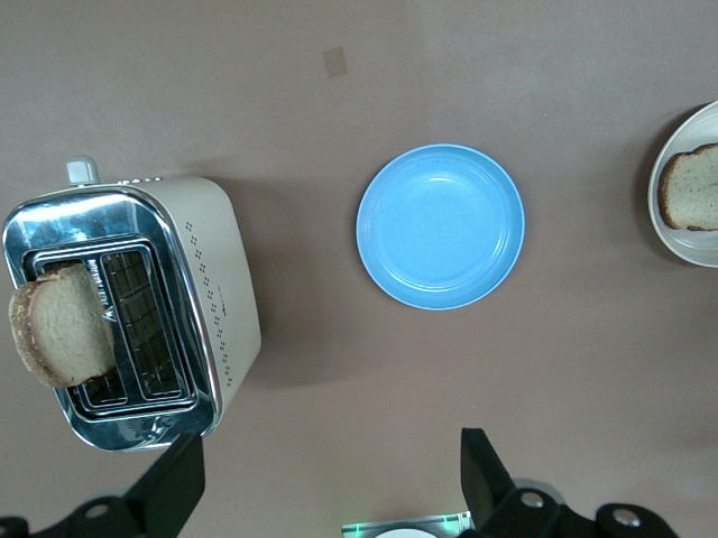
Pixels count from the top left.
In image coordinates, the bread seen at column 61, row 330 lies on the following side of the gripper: left.
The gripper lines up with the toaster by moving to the left.
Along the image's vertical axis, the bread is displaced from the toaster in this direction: down.
